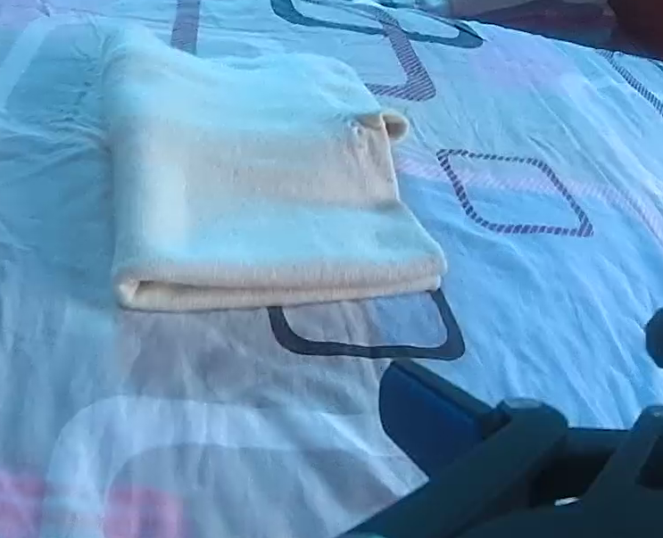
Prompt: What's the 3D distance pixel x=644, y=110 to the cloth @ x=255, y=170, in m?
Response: Approx. 0.538 meters.

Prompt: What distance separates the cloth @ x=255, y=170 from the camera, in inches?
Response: Approx. 15.0 inches.

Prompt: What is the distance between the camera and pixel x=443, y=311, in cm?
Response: Approx. 36.3 centimeters.

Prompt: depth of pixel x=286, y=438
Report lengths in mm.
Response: Approx. 278 millimeters.

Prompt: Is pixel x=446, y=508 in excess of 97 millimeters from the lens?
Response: Nope.

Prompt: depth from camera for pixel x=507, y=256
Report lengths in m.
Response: Approx. 0.416 meters.

